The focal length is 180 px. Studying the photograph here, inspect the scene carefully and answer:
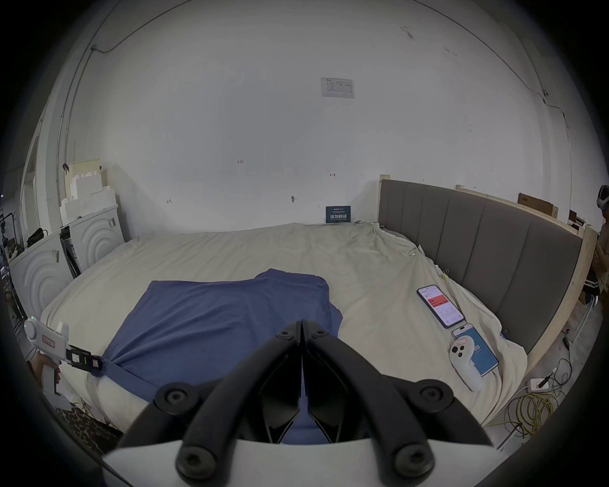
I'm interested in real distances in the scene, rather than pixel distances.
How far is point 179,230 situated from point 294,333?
1.505 metres

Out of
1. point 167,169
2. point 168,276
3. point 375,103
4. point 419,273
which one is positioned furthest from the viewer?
point 167,169

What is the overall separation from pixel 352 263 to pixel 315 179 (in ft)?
2.285

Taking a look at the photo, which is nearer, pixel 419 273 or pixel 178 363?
pixel 178 363

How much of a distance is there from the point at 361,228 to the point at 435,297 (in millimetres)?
636

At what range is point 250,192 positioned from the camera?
1144 millimetres

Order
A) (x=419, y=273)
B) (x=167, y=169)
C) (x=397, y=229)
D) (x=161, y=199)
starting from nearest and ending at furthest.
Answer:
(x=419, y=273)
(x=397, y=229)
(x=167, y=169)
(x=161, y=199)

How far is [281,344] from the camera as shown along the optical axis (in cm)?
7.7

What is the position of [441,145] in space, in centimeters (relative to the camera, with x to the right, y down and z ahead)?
(109.4, -79.4, 102.8)

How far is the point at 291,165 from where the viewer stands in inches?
43.13

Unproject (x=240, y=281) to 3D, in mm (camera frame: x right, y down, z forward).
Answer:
(-207, 122, 550)

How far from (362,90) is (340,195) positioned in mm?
793

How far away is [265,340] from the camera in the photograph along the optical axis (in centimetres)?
35.6

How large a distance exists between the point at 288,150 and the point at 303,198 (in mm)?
333

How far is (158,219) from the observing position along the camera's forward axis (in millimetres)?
1167

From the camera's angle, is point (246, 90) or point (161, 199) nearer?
point (246, 90)

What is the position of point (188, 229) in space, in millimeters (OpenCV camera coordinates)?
(-905, -111, 1212)

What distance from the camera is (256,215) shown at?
3.952 feet

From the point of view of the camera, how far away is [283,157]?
1.072m

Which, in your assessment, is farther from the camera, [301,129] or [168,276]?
[301,129]

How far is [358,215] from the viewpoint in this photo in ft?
4.037

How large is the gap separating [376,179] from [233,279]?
1.091 m

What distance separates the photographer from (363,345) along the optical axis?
0.337 metres
